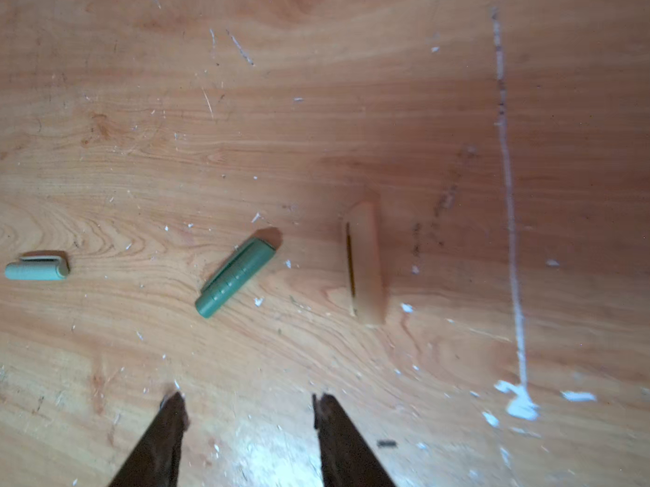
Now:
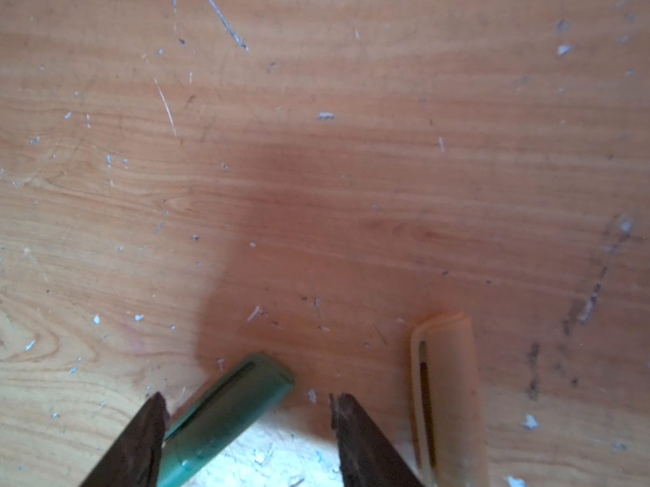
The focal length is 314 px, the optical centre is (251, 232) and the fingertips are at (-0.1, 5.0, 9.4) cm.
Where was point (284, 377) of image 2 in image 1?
[271, 247]
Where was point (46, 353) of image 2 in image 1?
[137, 250]
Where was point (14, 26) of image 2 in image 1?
[124, 64]
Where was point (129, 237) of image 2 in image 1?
[186, 179]
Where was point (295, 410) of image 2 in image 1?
[278, 273]
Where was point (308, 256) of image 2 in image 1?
[287, 181]
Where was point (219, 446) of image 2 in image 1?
[234, 287]
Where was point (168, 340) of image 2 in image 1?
[206, 237]
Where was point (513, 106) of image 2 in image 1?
[405, 84]
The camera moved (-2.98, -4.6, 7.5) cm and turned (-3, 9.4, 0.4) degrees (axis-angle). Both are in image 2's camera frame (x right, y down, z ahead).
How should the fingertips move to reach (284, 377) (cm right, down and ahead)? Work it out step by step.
Same point in image 1: (271, 247)
Lens distortion: small
Corrected for the turn = (271, 247) rotated by (3, -9.4, -0.4) degrees = (219, 231)
Shift in y = 231 − 377 = -146 px
Pixels from centre = 231 − 232 = -1 px
Depth = (focal length × move down − pixels from centre × move ahead) / shift = (314 × (-4.6) − (-1) × 7.5) / (-146) = (-1444.4 − (-7.5)) / (-146) = -1436.9 / (-146) = 9.8 cm
Right of the camera ≈ 1.1 cm
Down from the camera ≈ 4.2 cm
From the fingertips = (right, down, depth) − fingertips = (1.1, 4.2, 9.8) − (-0.1, 5.0, 9.4) = (1.2, -0.8, 0.4) cm
Between the fingers? maybe
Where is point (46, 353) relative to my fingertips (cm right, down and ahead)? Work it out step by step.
Same point in image 1: (137, 250)
Lens distortion: small
Corrected for the turn = (137, 250) rotated by (3, -9.4, -0.4) degrees = (75, 235)
Shift in y = 235 − 353 = -118 px
Pixels from centre = 235 − 232 = 3 px
Depth = (focal length × move down − pixels from centre × move ahead) / shift = (314 × (-4.6) − 3 × 7.5) / (-118) = (-1444.4 − 22.5) / (-118) = -1466.9 / (-118) = 12.4 cm
Right of the camera ≈ -8.1 cm
Down from the camera ≈ 4.5 cm
From the fingertips = (right, down, depth) − fingertips = (-8.1, 4.5, 12.4) − (-0.1, 5.0, 9.4) = (-8.0, -0.5, 3.0) cm
Between the fingers? no
